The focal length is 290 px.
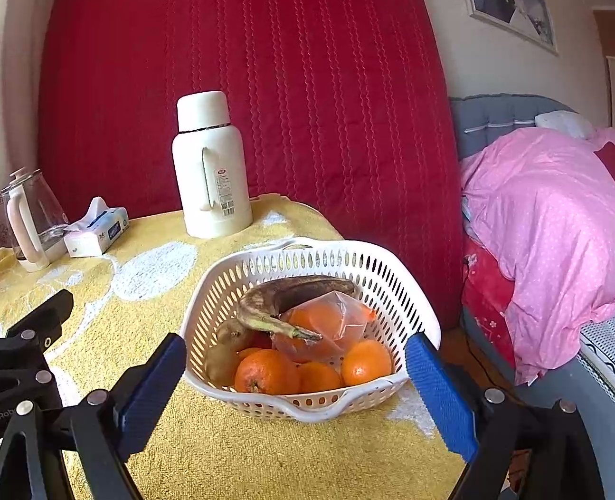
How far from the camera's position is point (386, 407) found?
189 mm

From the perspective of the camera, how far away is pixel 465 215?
1.168 meters

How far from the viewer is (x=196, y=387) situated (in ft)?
0.435

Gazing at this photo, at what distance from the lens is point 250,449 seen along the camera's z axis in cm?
16.0

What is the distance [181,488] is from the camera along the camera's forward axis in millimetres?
126

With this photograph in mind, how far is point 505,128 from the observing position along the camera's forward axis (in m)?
1.239

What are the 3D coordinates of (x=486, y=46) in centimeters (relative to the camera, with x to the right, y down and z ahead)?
(106.4, -119.0, 115.9)

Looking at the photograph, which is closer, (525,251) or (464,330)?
(525,251)

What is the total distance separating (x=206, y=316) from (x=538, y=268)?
957 millimetres

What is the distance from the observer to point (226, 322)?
208mm

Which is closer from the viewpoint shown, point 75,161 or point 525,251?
point 525,251

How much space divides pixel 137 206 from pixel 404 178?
0.998m

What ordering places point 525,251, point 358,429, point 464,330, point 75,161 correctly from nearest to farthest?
point 358,429 → point 525,251 → point 75,161 → point 464,330

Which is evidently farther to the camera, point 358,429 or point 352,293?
point 352,293

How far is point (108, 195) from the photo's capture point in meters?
0.908

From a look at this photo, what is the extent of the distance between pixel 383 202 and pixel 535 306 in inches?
26.03

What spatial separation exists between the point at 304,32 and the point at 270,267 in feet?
3.383

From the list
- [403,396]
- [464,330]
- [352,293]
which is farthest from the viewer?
[464,330]

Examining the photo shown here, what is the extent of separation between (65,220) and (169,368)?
597 mm

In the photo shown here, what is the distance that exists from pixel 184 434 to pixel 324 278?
0.575 ft

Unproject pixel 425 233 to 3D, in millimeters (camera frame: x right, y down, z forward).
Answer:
(461, -67, 1078)

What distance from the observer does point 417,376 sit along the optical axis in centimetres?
10.0

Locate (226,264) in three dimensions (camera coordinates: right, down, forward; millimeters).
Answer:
(-72, 13, 255)
